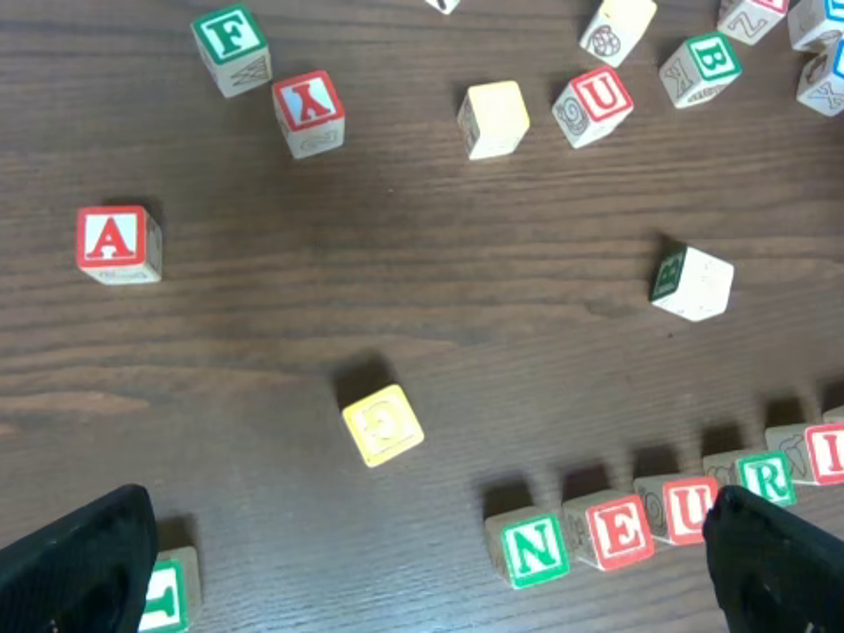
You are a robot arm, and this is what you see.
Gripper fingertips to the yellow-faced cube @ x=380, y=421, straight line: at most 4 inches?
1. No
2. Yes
1. No
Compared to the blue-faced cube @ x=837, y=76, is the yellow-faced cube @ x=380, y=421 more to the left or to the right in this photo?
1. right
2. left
2. left
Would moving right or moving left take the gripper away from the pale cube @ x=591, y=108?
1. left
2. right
1. left
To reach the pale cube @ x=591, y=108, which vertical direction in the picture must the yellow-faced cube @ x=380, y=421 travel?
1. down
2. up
2. up
